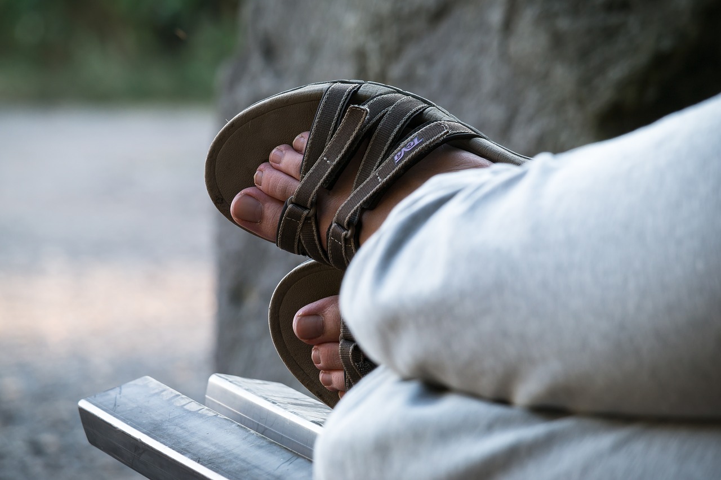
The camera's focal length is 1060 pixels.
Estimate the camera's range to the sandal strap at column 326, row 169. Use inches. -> 24.1 in.
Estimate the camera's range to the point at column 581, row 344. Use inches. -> 16.0 in.
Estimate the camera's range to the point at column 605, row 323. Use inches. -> 15.9 in.
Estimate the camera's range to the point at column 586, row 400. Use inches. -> 16.3 in.
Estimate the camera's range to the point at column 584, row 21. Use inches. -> 32.8 in.
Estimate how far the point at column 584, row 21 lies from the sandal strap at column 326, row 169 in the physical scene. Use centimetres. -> 32.1 cm.
